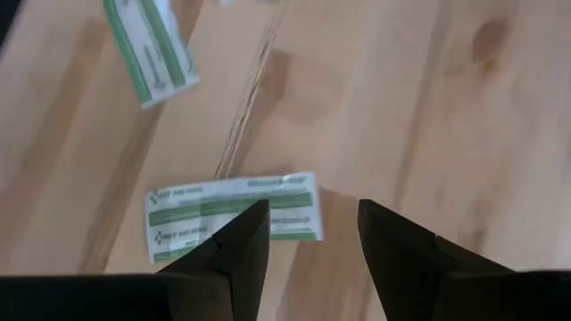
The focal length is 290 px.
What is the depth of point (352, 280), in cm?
13.9
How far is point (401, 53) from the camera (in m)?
0.152
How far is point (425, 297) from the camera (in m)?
0.063
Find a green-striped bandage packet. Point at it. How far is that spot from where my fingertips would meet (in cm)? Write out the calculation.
Where the fingertips would meet: at (319, 209), depth ≈ 10.9 cm
Green-striped bandage packet: at (141, 19), depth ≈ 15.3 cm
Ahead = object depth − fingertip depth = 15.3 − 10.9 = 4.4 cm
Right of the fingertips ≈ -9.0 cm
Down from the fingertips ≈ -9.4 cm
Straight-line distance = √(ahead² + right² + down²) = √(4.4² + (-9.0)² + (-9.4)²) = 13.7 cm
